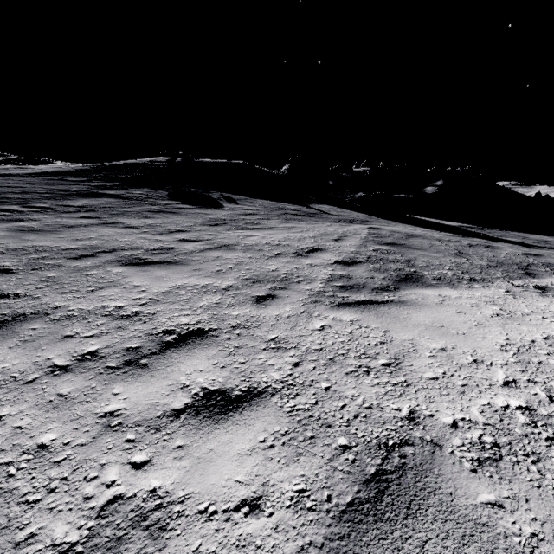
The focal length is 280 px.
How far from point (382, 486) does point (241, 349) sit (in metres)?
1.61

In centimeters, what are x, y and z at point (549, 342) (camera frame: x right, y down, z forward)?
(259, 62, 263)

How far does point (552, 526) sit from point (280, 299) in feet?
9.97

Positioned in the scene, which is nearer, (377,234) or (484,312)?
(484,312)

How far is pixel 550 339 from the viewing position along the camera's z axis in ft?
8.77

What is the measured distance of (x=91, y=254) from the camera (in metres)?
5.70

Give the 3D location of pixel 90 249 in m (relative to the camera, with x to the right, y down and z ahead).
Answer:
(-4.04, -0.59, 6.00)

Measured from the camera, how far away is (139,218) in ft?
30.3

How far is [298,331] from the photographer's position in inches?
119

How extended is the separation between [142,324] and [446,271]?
18.2 feet

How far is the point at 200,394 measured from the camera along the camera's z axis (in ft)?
6.98

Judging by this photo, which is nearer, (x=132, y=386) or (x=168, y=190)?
(x=132, y=386)

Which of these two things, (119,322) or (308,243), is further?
(308,243)

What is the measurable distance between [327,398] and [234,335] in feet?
4.18

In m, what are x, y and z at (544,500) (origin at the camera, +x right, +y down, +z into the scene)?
(1.28, 1.08, 1.33)

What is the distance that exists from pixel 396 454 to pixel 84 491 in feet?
5.61

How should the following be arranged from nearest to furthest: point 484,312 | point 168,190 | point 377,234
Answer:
point 484,312 < point 377,234 < point 168,190

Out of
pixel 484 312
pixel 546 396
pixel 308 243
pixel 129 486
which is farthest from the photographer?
pixel 308 243

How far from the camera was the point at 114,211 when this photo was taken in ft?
32.3

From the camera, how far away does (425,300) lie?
389 cm

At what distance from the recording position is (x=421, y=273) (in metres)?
5.31

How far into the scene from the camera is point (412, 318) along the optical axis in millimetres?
3209

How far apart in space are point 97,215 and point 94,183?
7.10 meters
